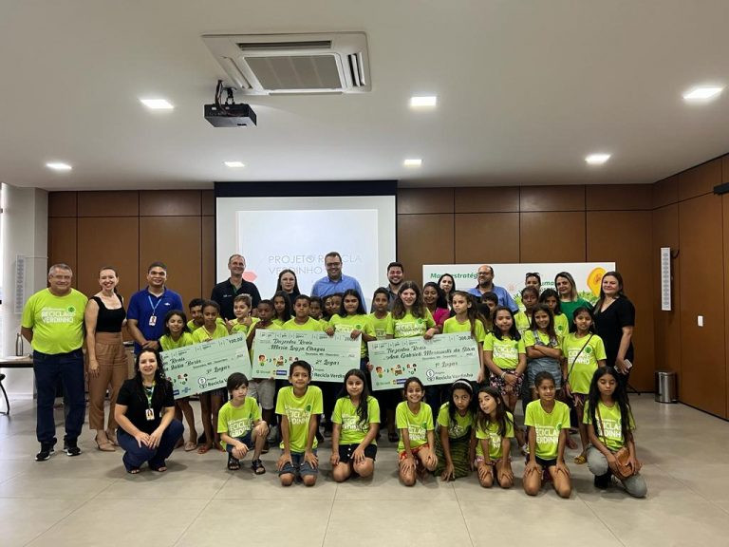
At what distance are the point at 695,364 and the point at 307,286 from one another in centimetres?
520

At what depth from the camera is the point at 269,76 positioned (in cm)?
379

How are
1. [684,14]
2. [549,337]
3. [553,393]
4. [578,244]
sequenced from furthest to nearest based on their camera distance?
[578,244]
[549,337]
[553,393]
[684,14]

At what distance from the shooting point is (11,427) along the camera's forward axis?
6.04 meters

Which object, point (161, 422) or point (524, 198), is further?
point (524, 198)

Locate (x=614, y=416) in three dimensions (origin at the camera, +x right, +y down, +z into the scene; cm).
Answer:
(179, 103, 394)

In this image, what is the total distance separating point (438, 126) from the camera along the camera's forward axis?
16.9 ft

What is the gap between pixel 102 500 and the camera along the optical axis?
12.4ft

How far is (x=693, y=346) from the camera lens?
698 cm

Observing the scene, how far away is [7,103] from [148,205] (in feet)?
13.5

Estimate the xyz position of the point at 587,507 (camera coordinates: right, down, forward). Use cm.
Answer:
(145, 153, 359)

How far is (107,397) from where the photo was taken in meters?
7.71

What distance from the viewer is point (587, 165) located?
688cm

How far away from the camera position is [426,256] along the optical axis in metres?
8.24

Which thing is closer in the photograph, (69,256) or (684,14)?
(684,14)

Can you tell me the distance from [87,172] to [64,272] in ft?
9.40

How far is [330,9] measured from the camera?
2.96 meters

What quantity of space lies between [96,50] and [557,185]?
258 inches

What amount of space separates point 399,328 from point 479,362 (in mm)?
753

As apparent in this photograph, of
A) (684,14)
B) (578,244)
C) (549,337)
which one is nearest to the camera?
(684,14)

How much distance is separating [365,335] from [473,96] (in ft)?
7.15

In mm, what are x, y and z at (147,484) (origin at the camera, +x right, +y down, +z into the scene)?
(-1617, 1574, 4090)

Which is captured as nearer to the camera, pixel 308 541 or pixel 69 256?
pixel 308 541
